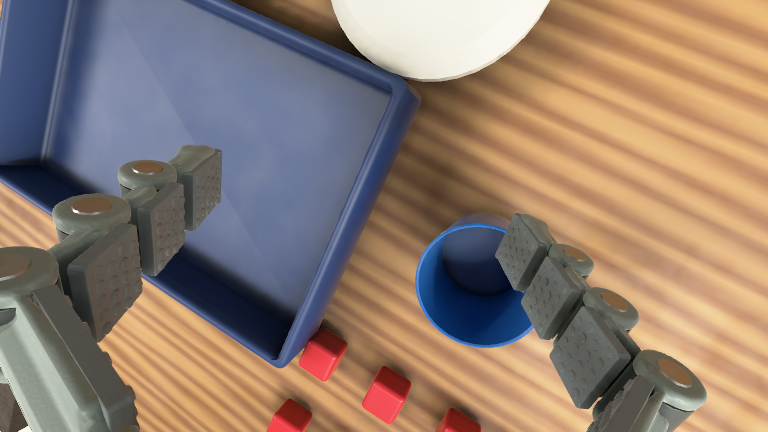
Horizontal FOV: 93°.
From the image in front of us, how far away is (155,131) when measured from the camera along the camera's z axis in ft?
1.066

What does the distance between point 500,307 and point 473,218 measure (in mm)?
63

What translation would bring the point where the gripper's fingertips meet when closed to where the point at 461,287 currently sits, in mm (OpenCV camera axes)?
(60, 54, 112)

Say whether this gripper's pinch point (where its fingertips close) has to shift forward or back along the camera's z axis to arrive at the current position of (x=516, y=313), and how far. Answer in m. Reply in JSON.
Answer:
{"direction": "forward", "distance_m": 0.065}

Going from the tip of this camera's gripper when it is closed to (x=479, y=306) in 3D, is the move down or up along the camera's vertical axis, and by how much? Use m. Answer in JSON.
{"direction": "down", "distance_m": 0.063}

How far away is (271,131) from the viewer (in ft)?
0.955

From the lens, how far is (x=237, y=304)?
0.305 metres

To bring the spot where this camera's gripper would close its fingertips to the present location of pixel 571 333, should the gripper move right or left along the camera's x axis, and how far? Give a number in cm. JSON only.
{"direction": "right", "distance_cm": 6.0}

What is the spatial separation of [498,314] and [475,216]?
0.203 ft

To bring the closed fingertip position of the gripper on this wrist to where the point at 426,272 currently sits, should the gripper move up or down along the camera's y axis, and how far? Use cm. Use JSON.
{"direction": "down", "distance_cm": 3.8}

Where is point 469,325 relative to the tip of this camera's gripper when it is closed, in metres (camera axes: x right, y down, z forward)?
(0.056, 0.069, 0.069)

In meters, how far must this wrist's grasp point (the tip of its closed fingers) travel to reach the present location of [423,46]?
0.106

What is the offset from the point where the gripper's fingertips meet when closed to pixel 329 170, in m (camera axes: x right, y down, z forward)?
(-0.036, -0.031, 0.132)

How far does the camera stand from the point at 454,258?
0.853 ft

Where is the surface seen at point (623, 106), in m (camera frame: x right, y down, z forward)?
(0.146, -0.067, 0.225)

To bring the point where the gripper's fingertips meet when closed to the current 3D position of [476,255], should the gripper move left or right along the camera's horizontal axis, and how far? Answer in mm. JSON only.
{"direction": "right", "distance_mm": 69}

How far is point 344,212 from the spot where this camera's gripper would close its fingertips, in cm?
8.7

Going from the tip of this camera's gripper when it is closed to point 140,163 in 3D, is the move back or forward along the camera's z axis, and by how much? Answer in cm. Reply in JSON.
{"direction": "back", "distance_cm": 3.9}

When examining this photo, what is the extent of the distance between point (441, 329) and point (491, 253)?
2.90 inches

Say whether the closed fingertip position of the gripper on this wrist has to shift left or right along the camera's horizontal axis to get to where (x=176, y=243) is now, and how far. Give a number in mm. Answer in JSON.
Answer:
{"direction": "left", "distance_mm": 59}
